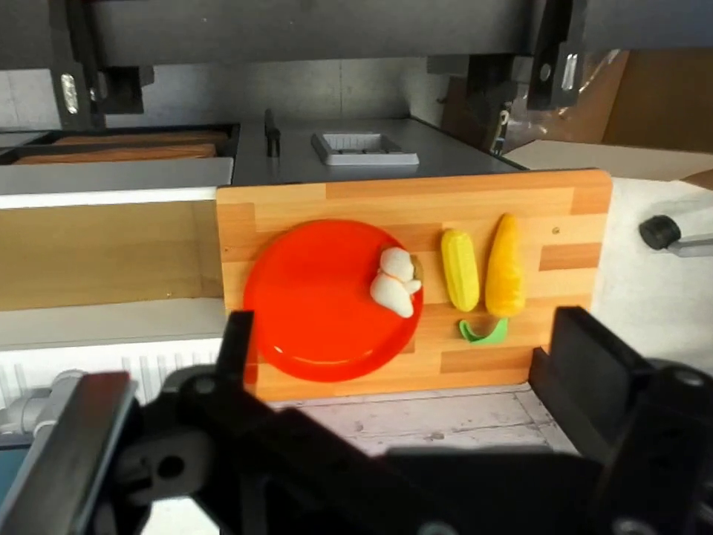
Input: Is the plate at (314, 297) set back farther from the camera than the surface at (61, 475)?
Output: Yes
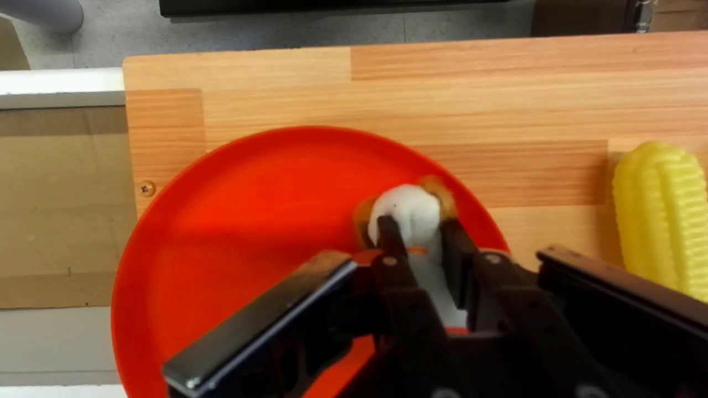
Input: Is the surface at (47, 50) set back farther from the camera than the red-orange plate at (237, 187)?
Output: Yes
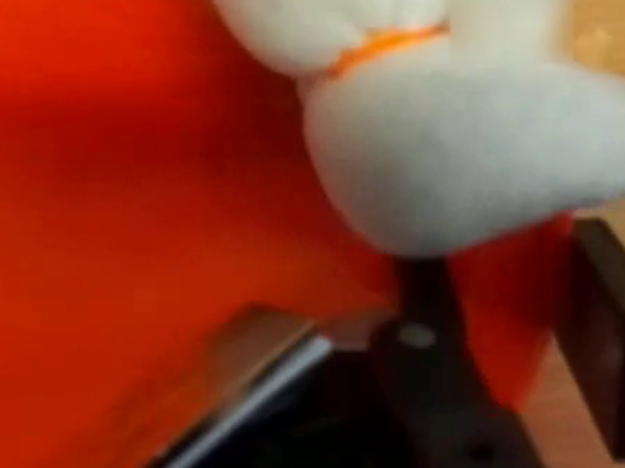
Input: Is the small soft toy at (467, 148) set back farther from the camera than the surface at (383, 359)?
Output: Yes
